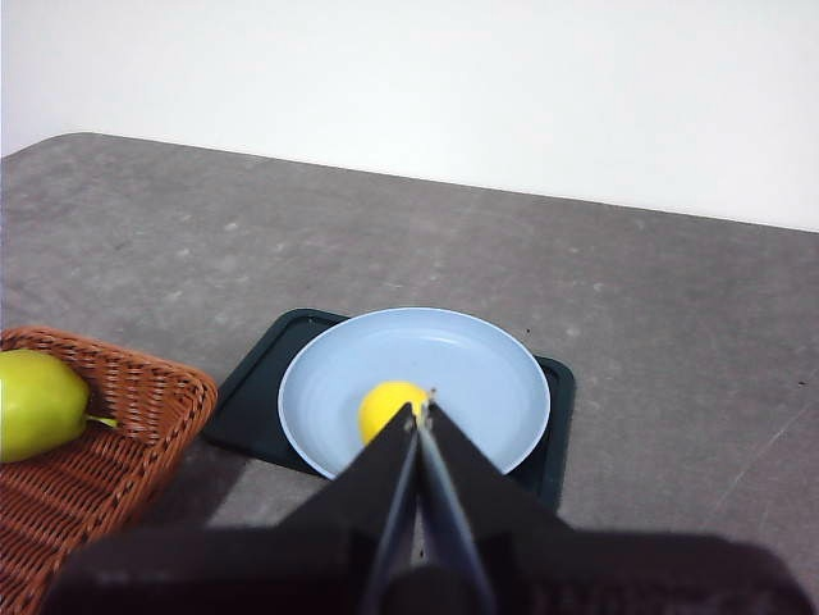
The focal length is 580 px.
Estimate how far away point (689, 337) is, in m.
0.530
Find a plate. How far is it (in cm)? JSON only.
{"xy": [474, 372], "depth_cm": 47.2}
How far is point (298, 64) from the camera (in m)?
0.767
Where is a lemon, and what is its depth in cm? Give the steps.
Position in the image: (380, 409)
Opposite edges: (357, 423), (418, 387)
Size in pixels = √((418 - 357)² + (423 - 387)²) = 71 px
True size ≈ 4.7 cm
Distance from the camera = focal length × true size / size in pixels = 580 × 4.7 / 71 = 38.4 cm
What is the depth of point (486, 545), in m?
0.069
